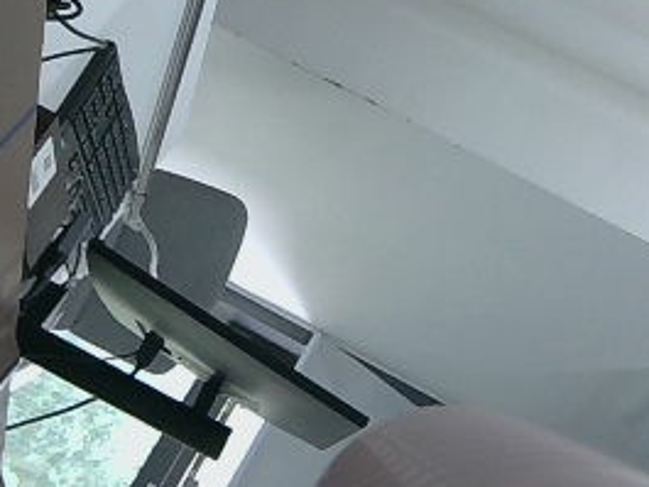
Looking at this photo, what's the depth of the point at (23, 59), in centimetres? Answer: 78 centimetres
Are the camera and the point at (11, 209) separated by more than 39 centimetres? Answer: Yes
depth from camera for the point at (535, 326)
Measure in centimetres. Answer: 279 centimetres
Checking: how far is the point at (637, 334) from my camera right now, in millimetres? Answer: 2659 millimetres
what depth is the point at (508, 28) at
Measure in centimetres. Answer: 264 centimetres
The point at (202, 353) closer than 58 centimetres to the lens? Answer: No
